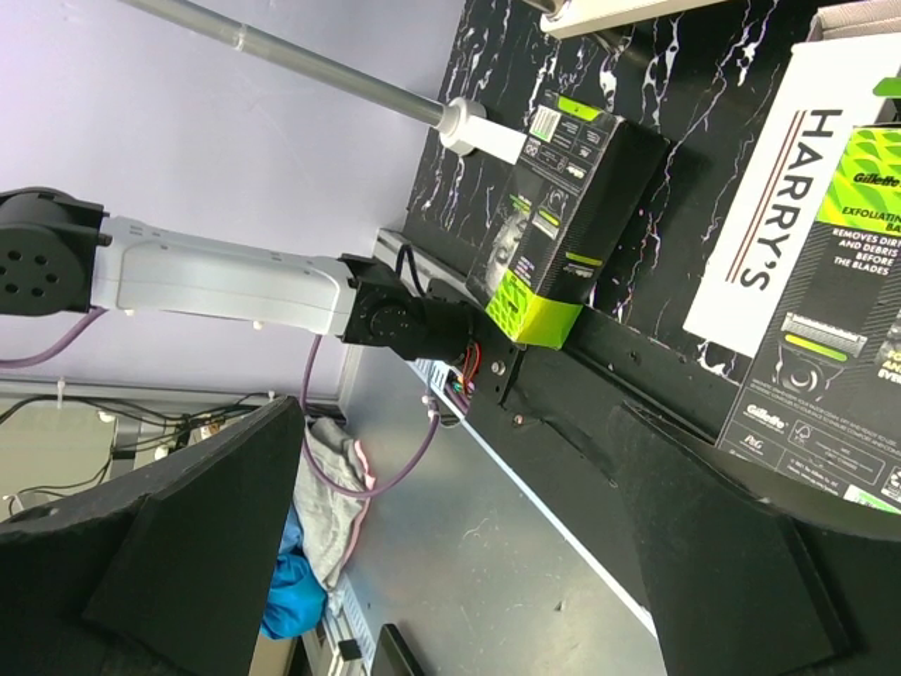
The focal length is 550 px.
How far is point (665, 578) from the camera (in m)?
0.110
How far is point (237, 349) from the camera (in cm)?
78.6
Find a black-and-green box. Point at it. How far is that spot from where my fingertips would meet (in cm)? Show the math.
Where the fingertips would meet: pixel (449, 416), depth ≈ 14.9 cm
Black-and-green box: pixel (586, 165), depth ≈ 38.9 cm
Ahead = object depth − fingertip depth = 38.9 − 14.9 = 24.0 cm
Right of the fingertips ≈ 9.4 cm
Down from the fingertips ≈ -14.6 cm
Distance = √(ahead² + right² + down²) = √(24.0² + 9.4² + (-14.6)²) = 29.6 cm
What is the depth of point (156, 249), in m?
0.389
